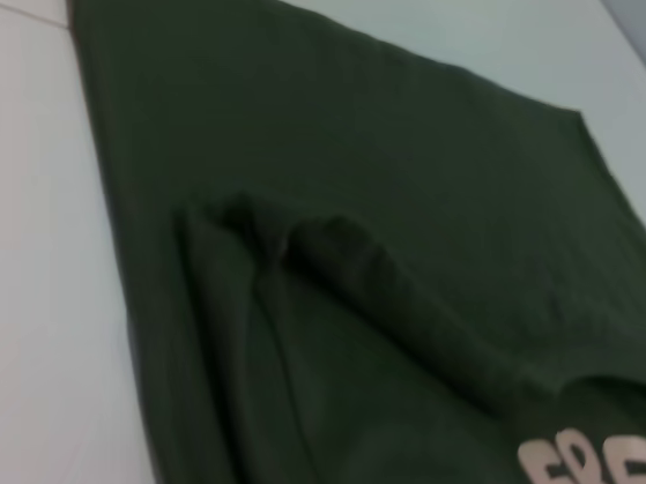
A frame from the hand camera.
1. Tell me how far into the scene the spot at pixel [430, 226] sits, measured from the camera. Measure in millimetres.
Looking through the camera, the spot at pixel [430, 226] is about 415 mm away.
2. What distance separates the spot at pixel [240, 57] from the camera in millimetres?
The estimated depth of the spot at pixel [240, 57] from the camera is 391 mm.
3. Checking: how far is the spot at pixel [520, 348] from the spot at pixel [480, 80] in millimetres?
The spot at pixel [520, 348] and the spot at pixel [480, 80] are 285 mm apart.
4. Going by depth from the camera, is the spot at pixel [54, 430] the nearer one relative to the spot at pixel [520, 348]? Answer yes or no.
yes
5. Judge whether the spot at pixel [480, 80] lies more than 1000 mm away from the camera. Answer yes or no.
no
